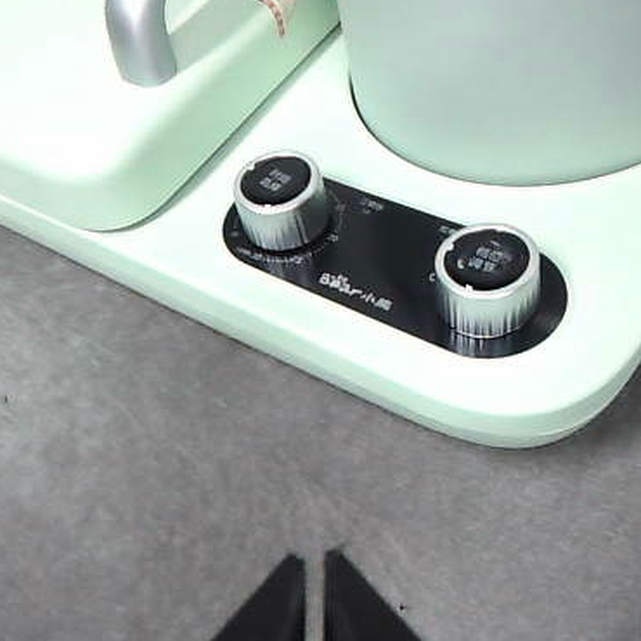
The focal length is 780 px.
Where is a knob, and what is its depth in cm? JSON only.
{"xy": [487, 265], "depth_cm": 24.9}
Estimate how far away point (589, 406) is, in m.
0.25
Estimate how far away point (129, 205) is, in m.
0.31
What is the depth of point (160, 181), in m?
0.31
